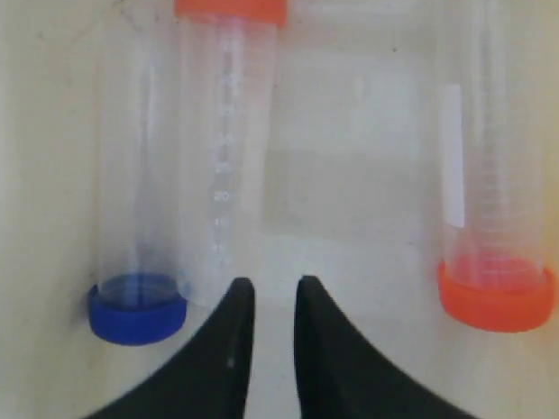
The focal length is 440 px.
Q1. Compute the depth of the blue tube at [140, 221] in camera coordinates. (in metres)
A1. 0.17 metres

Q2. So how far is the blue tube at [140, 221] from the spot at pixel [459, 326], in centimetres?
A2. 13 centimetres

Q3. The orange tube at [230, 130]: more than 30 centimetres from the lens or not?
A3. no

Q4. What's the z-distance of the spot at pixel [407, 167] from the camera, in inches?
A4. 6 inches

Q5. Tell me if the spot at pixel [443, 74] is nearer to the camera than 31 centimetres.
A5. yes

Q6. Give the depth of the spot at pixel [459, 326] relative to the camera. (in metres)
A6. 0.17 metres

